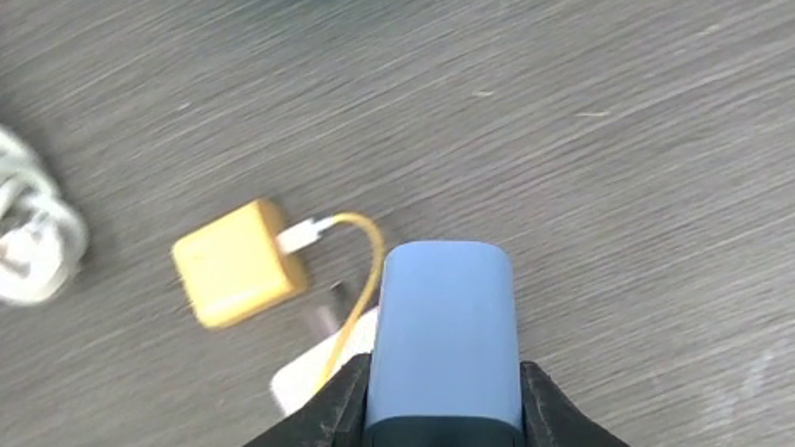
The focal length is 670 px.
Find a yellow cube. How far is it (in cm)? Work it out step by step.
Position in the image: (233, 269)
Opposite edges: (218, 220), (259, 309)
Apparent size = sqrt((259 - 218)^2 + (309 - 220)^2) = 98 px
Real size: about 4.2 cm
Distance from the camera = focal length * real size / apparent size = 670 * 4.2 / 98 = 28.7 cm
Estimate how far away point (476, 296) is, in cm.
12.9
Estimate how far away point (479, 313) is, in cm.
12.7
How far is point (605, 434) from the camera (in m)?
0.10
